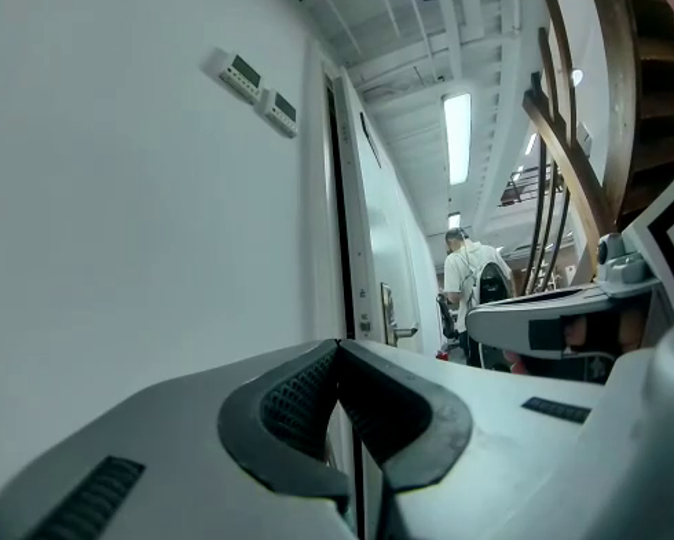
Which is further into the scene, the surface at (303, 284) or the surface at (193, 294)?
The surface at (303, 284).
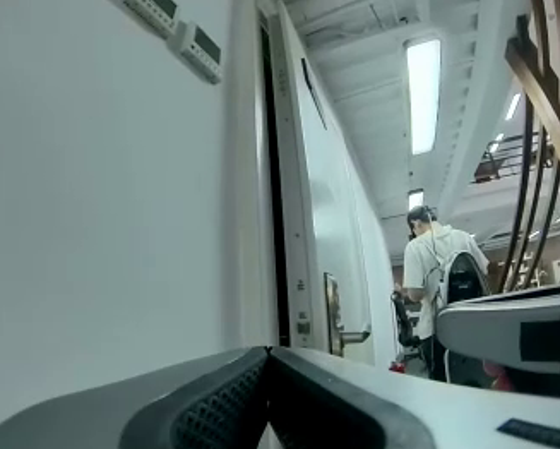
Which is further into the scene, the surface at (233, 91) or the surface at (127, 122)?
The surface at (233, 91).
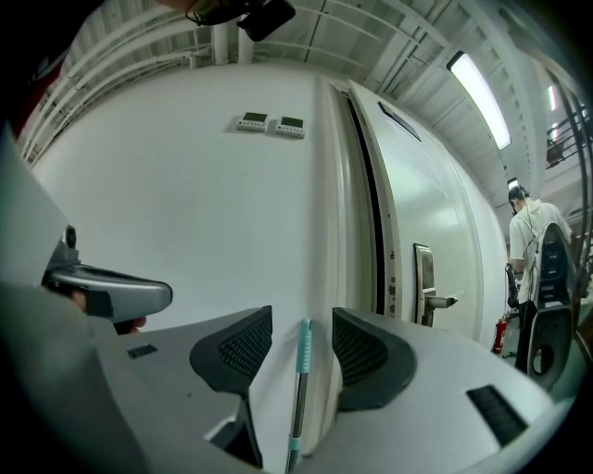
Which is further into the scene, the surface at (372, 271) or the surface at (406, 273)?
The surface at (372, 271).
